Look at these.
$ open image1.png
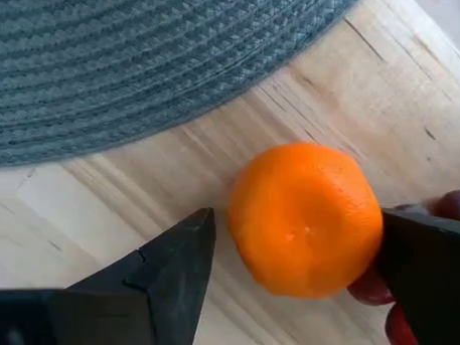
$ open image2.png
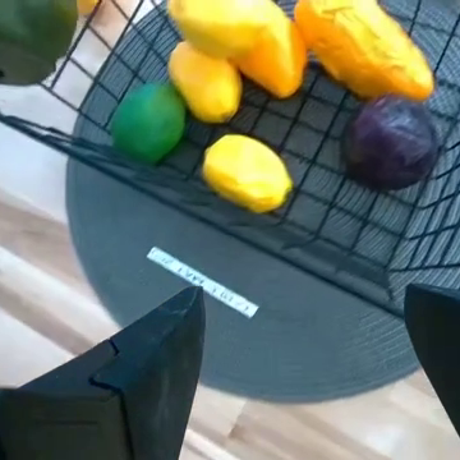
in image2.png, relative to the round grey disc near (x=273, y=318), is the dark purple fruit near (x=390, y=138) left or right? right
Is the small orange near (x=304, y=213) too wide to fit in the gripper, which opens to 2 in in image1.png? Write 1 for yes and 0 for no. 0
